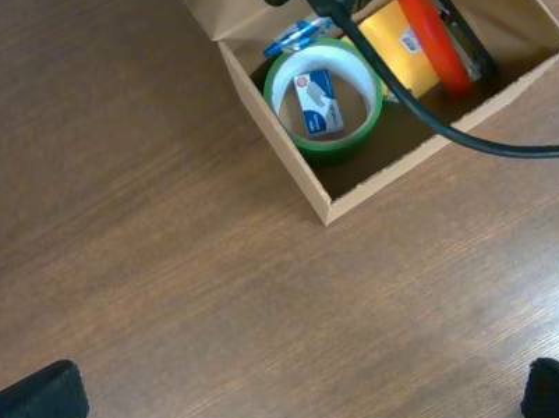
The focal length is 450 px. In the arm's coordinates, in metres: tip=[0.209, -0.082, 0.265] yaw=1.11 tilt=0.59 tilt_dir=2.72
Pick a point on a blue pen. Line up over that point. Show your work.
Blue pen: at (307, 31)
Spot straight below the gripper: (319, 309)
Offset right in the image ≈ -0.009 m
Offset up in the image ≈ 0.207 m
Image right, in the arm's axes = (cos(yaw), sin(yaw)) = (cos(1.11), sin(1.11)) = (0.445, 0.896)
Image up, in the arm's axes = (-sin(yaw), cos(yaw)) = (-0.896, 0.445)
Move = offset right × image right + offset up × image up = -0.009 × (0.445, 0.896) + 0.207 × (-0.896, 0.445) = (-0.189, 0.084) m
New position = tip + move = (0.209, -0.082) + (-0.189, 0.084) = (0.020, 0.002) m
Distance to move = √((-0.189)² + 0.084²) = 0.207 m
Lined up before the move (within 0.02 m)? 0.207 ≥ 0.02, so no
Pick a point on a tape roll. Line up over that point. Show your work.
Tape roll: at (332, 56)
Spot straight below the gripper: (319, 309)
Offset right in the image ≈ 0.010 m
Offset up in the image ≈ 0.199 m
Image right, in the arm's axes = (cos(yaw), sin(yaw)) = (cos(1.11), sin(1.11)) = (0.445, 0.896)
Image up, in the arm's axes = (-sin(yaw), cos(yaw)) = (-0.896, 0.445)
Move = offset right × image right + offset up × image up = 0.010 × (0.445, 0.896) + 0.199 × (-0.896, 0.445) = (-0.174, 0.098) m
New position = tip + move = (0.209, -0.082) + (-0.174, 0.098) = (0.035, 0.016) m
Distance to move = √((-0.174)² + 0.098²) = 0.200 m
Lined up before the move (within 0.02 m)? 0.200 ≥ 0.02, so no
